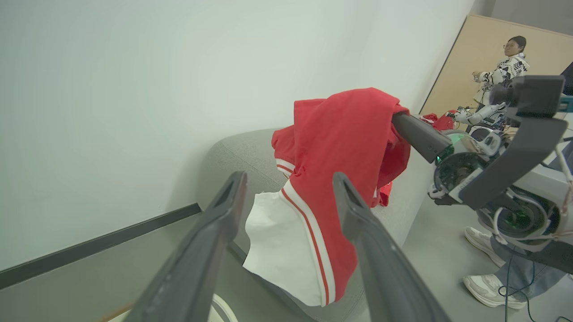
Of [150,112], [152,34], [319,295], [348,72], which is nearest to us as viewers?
[319,295]

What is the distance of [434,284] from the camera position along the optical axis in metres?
0.796

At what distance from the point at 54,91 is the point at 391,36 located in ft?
4.752

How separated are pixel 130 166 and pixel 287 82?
57.6 centimetres

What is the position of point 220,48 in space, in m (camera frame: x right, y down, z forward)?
(-0.177, -0.321, 0.555)

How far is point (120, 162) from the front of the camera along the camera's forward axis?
0.522m

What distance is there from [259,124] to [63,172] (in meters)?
0.565

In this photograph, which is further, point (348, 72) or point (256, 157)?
point (348, 72)

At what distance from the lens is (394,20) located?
1127 mm

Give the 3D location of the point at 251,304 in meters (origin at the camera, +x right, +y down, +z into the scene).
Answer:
(-0.102, 0.362, 0.585)

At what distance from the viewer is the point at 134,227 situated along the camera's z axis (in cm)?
63.7

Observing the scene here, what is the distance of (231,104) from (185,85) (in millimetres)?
160

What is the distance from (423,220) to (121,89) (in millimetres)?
1376

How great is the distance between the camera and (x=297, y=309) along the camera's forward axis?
1.840ft

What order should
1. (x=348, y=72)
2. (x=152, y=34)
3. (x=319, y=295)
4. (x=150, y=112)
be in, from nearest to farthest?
(x=319, y=295) → (x=152, y=34) → (x=150, y=112) → (x=348, y=72)

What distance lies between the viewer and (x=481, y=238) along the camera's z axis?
1.062 metres

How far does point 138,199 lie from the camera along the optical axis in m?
0.611

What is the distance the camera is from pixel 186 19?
46.3cm

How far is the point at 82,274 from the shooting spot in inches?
20.11

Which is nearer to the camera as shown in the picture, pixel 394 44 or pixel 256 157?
pixel 256 157

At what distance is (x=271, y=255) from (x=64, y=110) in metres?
0.484

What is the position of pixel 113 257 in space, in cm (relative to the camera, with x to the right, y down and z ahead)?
(-47.8, 23.4, 56.9)

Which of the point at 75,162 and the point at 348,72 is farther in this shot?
the point at 348,72
